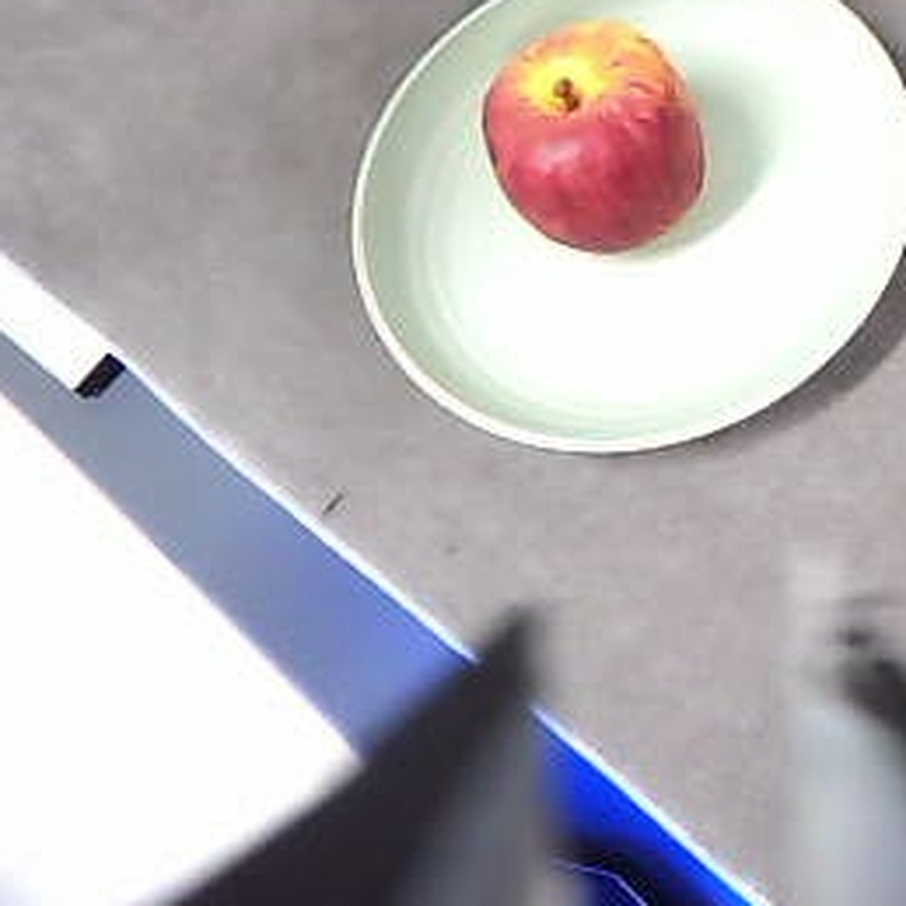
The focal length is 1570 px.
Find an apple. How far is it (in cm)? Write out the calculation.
Pixel: (592, 127)
Endpoints: (552, 31), (636, 243)
Span in the image = sqrt((636 - 552)**2 + (243 - 31)**2) = 228 px
Physical span ~ 7.5 cm
Distance from the camera = focal length * physical span / span in the image = 1570 * 7.5 / 228 = 51.6 cm
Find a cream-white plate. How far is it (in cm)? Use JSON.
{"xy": [561, 348], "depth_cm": 54.2}
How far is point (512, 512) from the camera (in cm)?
52.8
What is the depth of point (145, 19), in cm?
65.0
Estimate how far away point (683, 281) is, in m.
0.545
